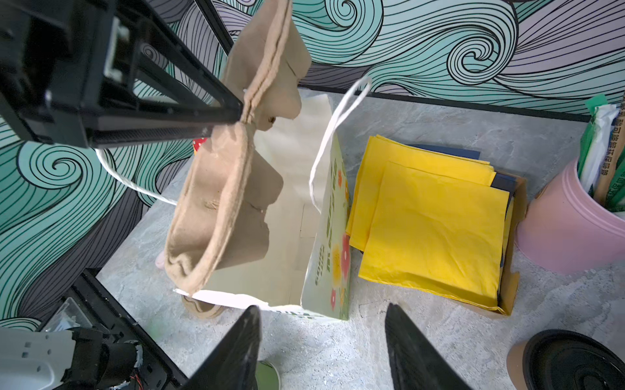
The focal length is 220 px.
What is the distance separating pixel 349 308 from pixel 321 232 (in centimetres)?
23.5

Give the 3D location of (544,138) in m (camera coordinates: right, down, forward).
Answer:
(0.438, -0.100, 0.432)

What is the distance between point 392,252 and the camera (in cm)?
33.7

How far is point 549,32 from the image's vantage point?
388 mm

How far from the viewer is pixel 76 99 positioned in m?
0.089

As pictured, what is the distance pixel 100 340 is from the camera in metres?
0.361

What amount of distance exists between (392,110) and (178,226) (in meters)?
0.540

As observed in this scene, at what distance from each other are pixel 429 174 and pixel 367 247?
0.549ft

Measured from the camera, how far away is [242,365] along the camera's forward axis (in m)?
0.071

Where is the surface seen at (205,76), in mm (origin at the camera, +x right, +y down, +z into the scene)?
(-73, -68, 138)

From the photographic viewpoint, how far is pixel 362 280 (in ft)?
1.294

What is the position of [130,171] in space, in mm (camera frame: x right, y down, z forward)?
(-533, -53, 610)

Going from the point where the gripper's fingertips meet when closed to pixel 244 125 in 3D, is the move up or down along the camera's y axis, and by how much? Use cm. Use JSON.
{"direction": "up", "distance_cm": 9.0}

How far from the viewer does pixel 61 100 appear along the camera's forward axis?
0.284 feet

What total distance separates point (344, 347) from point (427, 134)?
1.452 feet

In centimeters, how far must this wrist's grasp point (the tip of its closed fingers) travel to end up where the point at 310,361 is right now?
33.6

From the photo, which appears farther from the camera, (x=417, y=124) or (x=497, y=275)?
(x=417, y=124)

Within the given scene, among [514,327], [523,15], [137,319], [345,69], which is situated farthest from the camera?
[345,69]

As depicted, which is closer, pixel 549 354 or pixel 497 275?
pixel 549 354

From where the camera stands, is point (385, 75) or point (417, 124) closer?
point (417, 124)

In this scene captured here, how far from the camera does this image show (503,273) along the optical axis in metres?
0.336

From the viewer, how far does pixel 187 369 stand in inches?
15.76

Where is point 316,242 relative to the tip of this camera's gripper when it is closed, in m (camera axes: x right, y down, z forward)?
(-0.003, -0.008, 0.101)

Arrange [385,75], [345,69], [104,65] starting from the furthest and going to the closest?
[345,69] > [385,75] > [104,65]

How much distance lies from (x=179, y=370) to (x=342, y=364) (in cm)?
30.5

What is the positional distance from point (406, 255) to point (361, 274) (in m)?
0.078

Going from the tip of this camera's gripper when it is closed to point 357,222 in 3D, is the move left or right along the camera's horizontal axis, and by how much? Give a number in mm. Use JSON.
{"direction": "right", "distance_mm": 59}
